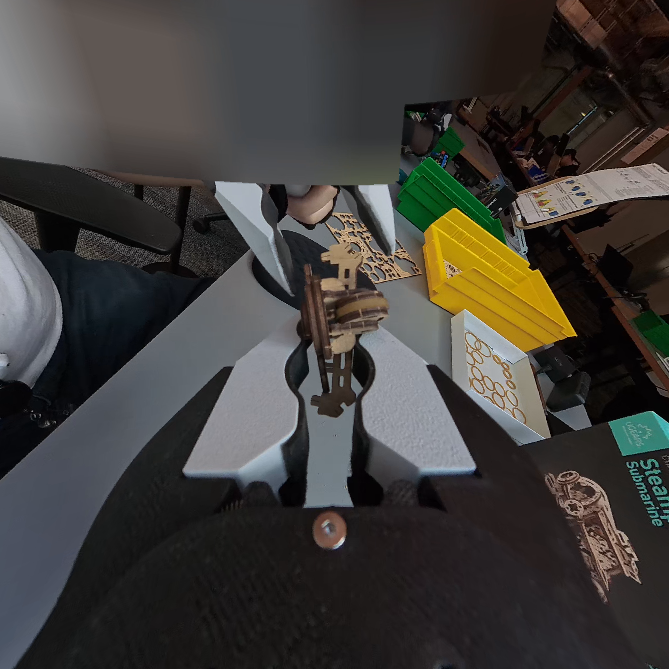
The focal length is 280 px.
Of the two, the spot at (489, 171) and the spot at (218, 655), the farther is the spot at (489, 171).
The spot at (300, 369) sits 10.6 centimeters from the camera.
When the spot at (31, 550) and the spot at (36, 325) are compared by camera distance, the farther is the spot at (36, 325).
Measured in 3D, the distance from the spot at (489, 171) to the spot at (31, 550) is 201.1 centimeters.
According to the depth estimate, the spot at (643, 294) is 200.1 centimeters from the camera.
